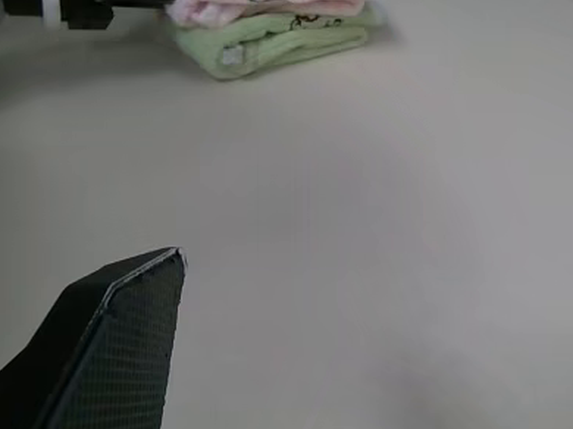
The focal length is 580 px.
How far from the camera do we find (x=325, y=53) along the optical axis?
49.7 centimetres

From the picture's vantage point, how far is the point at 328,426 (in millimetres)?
228

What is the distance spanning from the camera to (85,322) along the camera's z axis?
0.229ft

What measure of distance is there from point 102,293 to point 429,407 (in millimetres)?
186

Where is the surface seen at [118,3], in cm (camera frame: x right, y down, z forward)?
(-12.3, -15.5, 43.9)

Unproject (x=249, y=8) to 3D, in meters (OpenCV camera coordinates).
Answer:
(-0.029, -0.161, 0.460)

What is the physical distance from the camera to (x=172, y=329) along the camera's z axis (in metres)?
0.096

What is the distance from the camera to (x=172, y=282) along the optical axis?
0.321ft

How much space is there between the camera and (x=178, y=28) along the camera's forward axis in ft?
1.548

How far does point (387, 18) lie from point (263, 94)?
0.613 feet

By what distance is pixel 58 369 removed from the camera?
64mm

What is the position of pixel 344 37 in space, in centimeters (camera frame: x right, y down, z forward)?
(5.0, -15.1, 49.8)

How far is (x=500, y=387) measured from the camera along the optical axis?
229 millimetres

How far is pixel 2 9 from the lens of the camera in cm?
41.4

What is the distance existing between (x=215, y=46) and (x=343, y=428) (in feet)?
1.046
